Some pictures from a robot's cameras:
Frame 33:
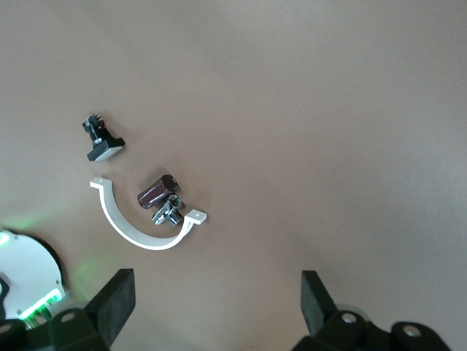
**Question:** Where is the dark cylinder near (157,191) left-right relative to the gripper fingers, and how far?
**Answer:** left: 105 mm

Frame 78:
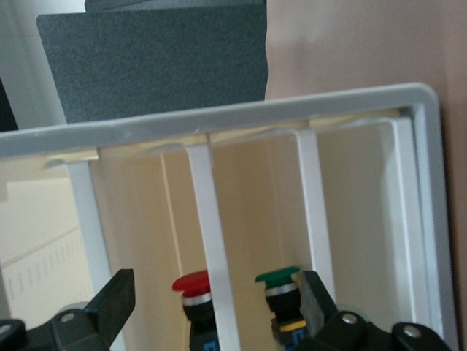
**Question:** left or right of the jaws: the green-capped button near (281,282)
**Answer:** right

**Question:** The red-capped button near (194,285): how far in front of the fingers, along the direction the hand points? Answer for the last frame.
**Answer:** 47 mm

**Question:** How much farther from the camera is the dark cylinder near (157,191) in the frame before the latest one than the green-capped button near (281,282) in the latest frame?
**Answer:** 187 mm

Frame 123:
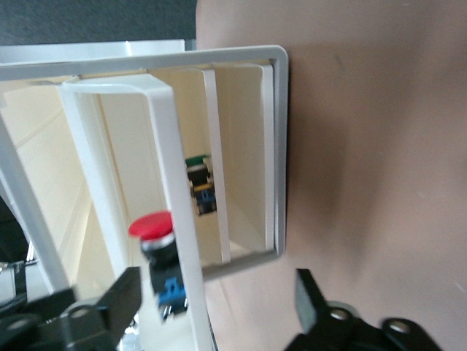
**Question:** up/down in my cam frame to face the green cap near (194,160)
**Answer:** up

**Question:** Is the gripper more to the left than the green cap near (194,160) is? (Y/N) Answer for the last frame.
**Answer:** N

